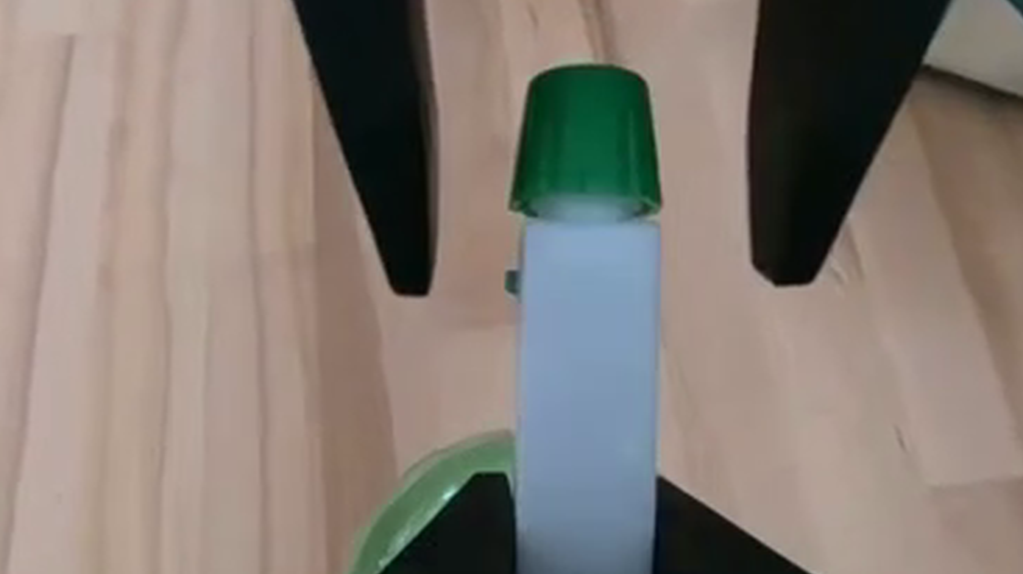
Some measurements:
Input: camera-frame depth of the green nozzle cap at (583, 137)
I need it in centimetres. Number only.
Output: 8.8
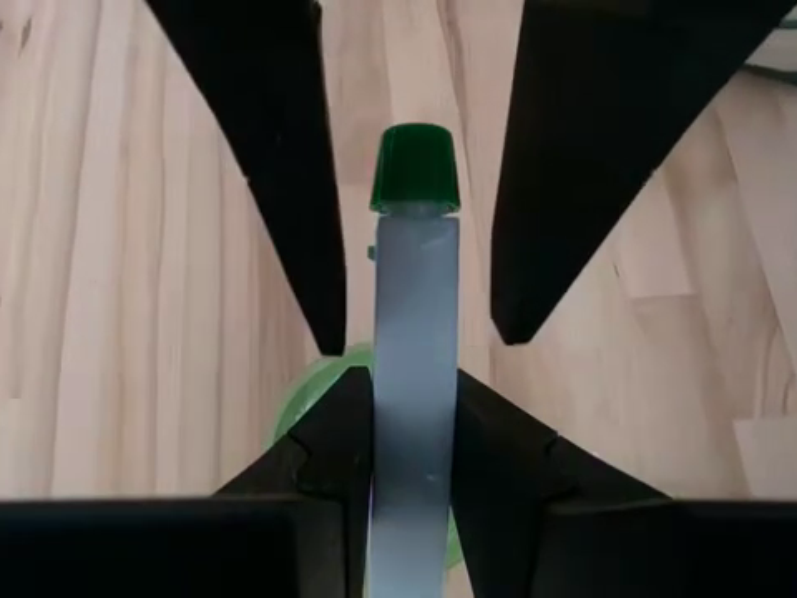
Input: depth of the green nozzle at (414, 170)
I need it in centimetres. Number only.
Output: 8.8
